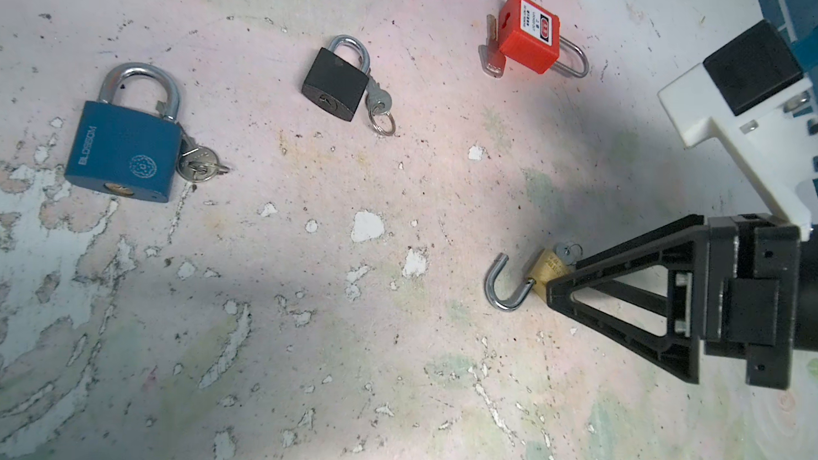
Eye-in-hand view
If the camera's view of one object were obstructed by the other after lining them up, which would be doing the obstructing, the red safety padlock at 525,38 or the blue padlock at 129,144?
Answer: The blue padlock
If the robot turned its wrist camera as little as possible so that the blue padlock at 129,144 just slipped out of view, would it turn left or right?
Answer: Right
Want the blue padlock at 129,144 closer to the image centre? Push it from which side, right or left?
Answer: Left
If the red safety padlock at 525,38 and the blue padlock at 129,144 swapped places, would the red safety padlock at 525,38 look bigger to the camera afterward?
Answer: Yes
